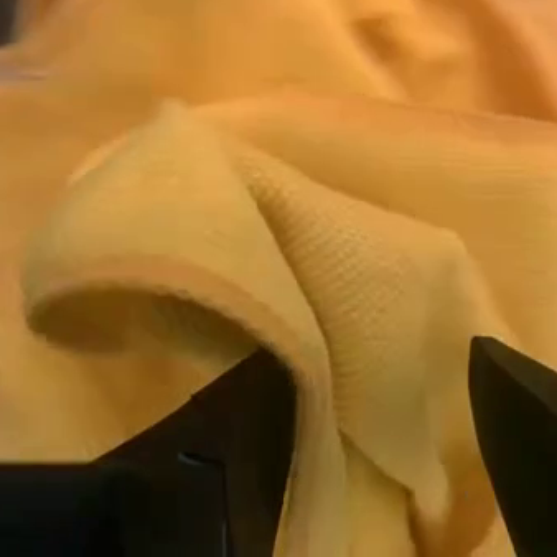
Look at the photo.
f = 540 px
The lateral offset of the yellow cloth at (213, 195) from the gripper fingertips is 32 millimeters left.
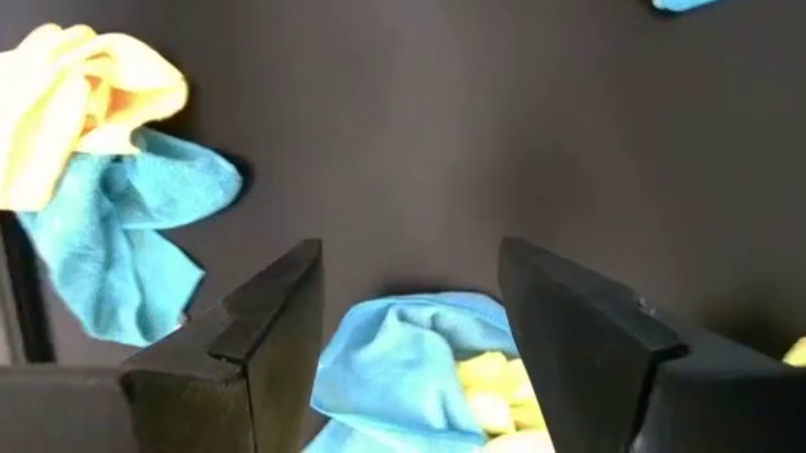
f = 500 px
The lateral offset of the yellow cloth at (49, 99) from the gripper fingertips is 239 millimeters left.
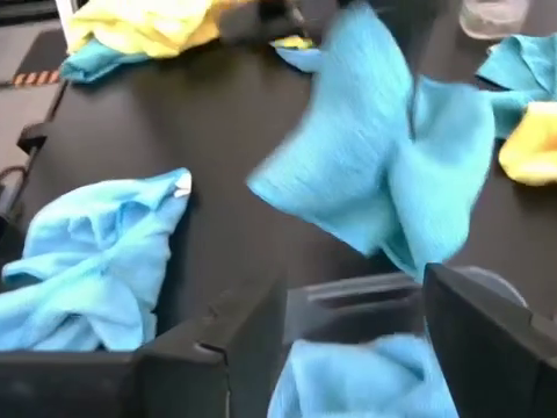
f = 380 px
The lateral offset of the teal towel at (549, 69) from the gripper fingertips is 251 millimeters right.
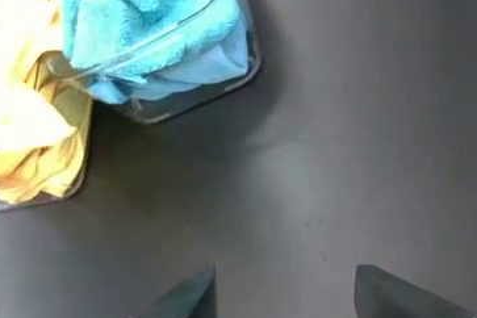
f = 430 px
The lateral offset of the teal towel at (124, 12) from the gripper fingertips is 104 millimeters left.
